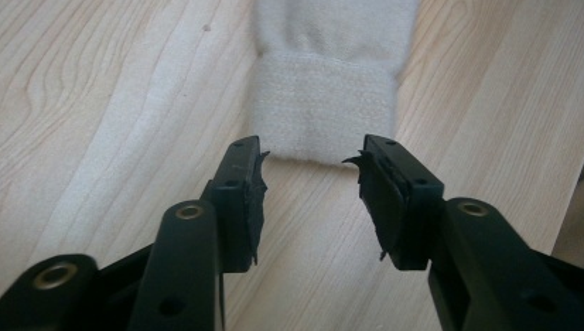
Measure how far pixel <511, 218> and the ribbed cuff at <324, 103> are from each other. 5.0 inches
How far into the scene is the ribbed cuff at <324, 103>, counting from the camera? 6.7 inches
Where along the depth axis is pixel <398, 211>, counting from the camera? 3.2 inches
